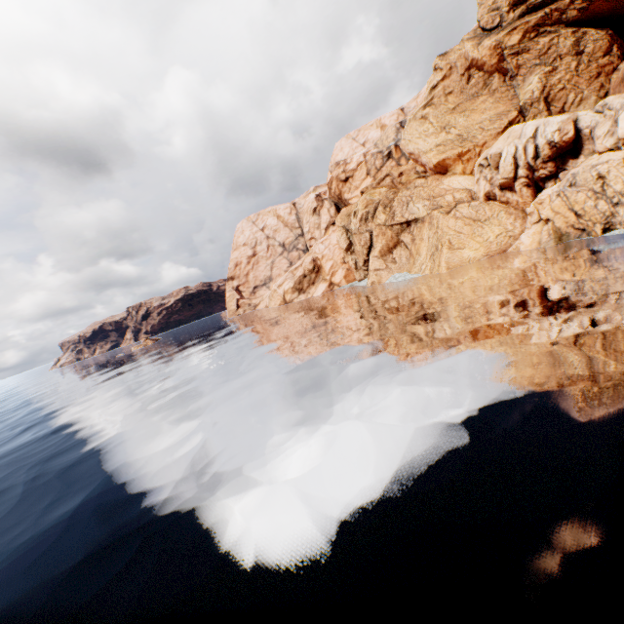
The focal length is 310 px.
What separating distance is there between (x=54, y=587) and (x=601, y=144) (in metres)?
48.1

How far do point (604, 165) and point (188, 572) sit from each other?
40.4 m

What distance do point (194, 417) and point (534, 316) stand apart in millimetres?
19101

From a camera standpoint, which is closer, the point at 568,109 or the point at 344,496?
the point at 344,496

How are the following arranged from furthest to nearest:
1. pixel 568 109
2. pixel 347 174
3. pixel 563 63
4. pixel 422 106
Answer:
pixel 347 174 → pixel 422 106 → pixel 568 109 → pixel 563 63

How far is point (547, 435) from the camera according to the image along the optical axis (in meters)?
8.02

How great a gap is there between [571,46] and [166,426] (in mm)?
52406

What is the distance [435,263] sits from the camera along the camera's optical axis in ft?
133

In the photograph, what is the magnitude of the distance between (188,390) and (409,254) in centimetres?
3655

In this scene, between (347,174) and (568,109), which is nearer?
(568,109)

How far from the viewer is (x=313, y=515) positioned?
316 inches

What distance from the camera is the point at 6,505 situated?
49.8ft

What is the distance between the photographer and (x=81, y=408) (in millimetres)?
32688

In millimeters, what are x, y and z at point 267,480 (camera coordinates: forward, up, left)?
(10070, -5429, 1432)

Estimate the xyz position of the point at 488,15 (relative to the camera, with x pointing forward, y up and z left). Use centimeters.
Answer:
(3653, 3476, -2072)

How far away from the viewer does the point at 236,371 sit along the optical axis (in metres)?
25.2

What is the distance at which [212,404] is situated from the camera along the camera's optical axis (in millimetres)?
19453

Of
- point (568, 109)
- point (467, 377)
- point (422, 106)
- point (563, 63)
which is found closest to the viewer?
point (467, 377)

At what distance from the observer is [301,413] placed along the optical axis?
1388 cm

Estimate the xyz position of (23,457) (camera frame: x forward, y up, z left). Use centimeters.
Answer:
(2200, -1028, 2032)

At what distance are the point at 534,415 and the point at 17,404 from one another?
255 ft

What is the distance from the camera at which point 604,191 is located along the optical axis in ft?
91.2

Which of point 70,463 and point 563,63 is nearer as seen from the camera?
point 70,463
